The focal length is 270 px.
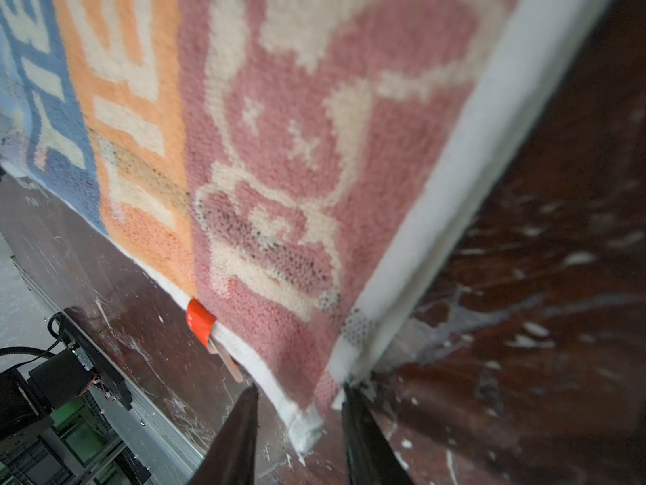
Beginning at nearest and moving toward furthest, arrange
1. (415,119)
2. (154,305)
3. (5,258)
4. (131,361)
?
(415,119) < (154,305) < (131,361) < (5,258)

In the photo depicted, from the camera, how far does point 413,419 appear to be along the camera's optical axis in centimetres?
8.9

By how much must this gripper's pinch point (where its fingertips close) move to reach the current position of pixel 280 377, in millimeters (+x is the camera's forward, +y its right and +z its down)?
(6, -6, -4)

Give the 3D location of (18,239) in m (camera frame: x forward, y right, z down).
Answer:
(0.353, -0.443, -0.004)

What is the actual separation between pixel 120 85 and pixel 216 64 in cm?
4.4

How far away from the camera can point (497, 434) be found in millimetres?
76

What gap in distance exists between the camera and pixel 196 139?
7.2 cm

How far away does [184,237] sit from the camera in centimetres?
9.6

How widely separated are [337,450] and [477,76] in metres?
0.136

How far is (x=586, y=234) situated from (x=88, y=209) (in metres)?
0.181

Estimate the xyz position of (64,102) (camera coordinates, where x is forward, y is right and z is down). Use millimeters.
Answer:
(100, -104, -53)

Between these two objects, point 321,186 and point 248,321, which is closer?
point 321,186

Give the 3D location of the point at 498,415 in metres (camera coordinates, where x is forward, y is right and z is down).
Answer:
(0.073, 0.044, 0.041)

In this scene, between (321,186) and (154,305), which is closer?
(321,186)

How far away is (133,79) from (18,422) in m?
0.452

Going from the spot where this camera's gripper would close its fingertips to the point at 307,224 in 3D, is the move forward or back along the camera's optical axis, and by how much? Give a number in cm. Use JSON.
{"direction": "back", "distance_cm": 2.6}

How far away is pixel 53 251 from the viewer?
0.875ft

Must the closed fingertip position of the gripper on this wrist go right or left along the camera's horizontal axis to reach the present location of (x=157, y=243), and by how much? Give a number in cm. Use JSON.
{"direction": "left", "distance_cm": 5.9}

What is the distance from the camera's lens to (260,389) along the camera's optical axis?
137mm

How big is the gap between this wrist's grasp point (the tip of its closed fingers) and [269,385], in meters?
0.015

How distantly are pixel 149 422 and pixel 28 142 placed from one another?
1.164 ft

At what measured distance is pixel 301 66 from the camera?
5.1 cm

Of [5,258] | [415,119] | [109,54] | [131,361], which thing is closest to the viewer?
[415,119]

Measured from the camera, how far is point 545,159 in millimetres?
49

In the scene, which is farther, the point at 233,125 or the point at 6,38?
the point at 6,38

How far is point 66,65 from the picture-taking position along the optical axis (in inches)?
3.49

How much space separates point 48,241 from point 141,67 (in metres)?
0.306
